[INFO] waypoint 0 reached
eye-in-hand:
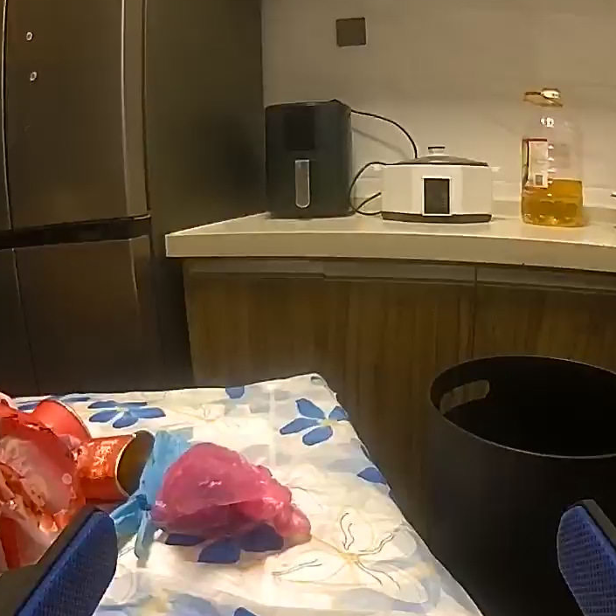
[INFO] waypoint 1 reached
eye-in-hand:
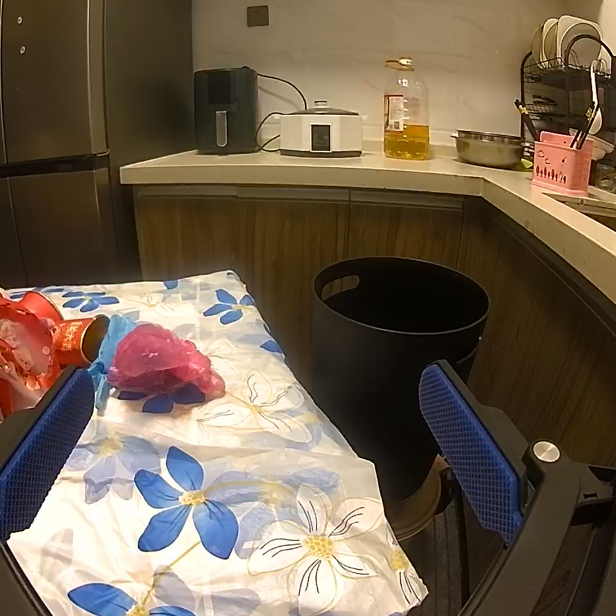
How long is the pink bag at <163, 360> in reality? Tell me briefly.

It measures roughly 93 mm.

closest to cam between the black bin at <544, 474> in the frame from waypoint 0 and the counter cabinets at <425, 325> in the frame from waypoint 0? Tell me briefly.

That would be the black bin.

